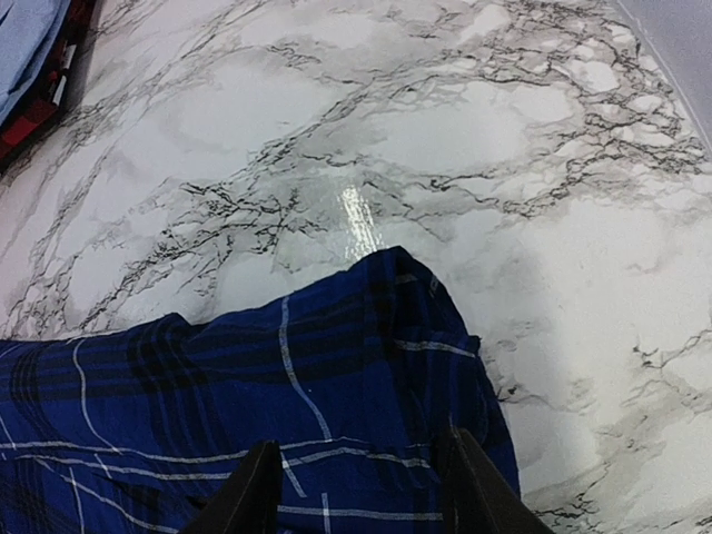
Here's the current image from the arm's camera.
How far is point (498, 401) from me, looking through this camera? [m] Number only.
0.155
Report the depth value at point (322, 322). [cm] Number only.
14.5
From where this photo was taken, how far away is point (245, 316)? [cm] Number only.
16.9
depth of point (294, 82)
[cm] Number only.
20.7
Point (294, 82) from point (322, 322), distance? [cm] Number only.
14.4
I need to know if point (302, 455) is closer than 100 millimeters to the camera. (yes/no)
No.
